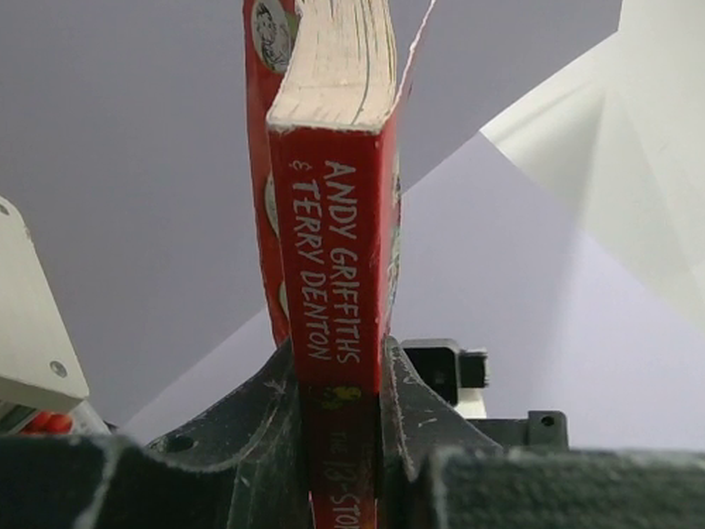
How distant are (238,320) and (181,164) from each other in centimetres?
38.5

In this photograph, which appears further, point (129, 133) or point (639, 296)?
point (639, 296)

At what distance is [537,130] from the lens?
1.091 m

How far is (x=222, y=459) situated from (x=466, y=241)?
940 mm

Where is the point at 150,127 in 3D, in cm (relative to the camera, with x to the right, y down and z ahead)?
(-23.8, -16.1, 66.2)

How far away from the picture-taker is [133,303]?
847 mm

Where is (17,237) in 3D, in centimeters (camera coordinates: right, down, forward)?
(-24.0, -1.9, 40.1)

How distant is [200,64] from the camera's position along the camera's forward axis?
0.643 meters

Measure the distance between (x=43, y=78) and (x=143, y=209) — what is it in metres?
0.214

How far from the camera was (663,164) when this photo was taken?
1003 millimetres

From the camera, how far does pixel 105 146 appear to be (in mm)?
646

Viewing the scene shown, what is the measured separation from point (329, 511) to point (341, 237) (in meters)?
0.045

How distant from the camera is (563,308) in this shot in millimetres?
895

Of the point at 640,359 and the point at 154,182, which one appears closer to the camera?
the point at 154,182

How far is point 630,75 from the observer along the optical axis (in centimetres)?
109.0

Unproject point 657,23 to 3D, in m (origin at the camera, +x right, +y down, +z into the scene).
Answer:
(0.628, -0.497, 1.117)

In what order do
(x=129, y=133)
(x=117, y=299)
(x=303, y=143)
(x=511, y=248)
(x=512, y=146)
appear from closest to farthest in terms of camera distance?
1. (x=303, y=143)
2. (x=129, y=133)
3. (x=117, y=299)
4. (x=511, y=248)
5. (x=512, y=146)

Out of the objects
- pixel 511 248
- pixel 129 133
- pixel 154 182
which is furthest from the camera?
pixel 511 248

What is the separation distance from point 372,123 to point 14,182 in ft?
2.169

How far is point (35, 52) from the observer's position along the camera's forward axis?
0.539 meters

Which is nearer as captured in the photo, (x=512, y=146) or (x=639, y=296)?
(x=639, y=296)

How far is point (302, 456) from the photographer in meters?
0.071

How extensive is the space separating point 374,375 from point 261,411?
22mm
